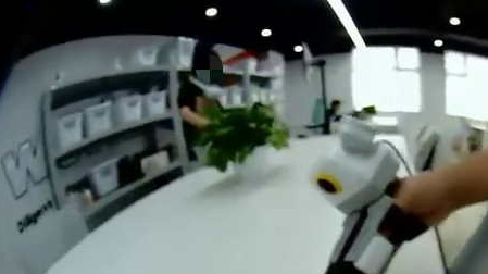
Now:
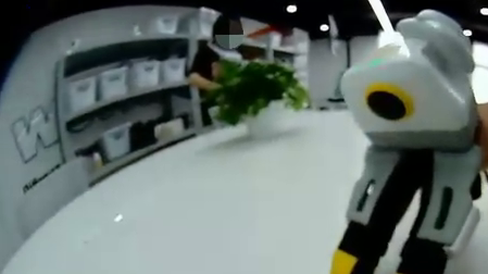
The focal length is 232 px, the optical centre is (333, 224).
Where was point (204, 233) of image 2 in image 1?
out of view
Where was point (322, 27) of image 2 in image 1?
[296, 48]
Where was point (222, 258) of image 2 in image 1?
out of view
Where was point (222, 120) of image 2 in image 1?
[211, 166]
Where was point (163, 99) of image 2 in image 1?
[147, 131]
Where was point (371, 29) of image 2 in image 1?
[344, 47]
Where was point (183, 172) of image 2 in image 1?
[184, 222]
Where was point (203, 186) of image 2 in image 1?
[209, 240]
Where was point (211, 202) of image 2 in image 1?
[221, 258]
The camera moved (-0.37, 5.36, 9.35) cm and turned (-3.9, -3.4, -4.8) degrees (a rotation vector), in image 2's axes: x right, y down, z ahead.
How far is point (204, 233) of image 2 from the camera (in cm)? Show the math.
Match in image 1: out of view, so can't triangulate
Estimated depth ≈ 25.0 cm
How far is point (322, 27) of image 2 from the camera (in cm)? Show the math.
Match in image 1: (296, 48)
Lens distortion: too large to triangulate
Estimated depth ≈ 361.8 cm
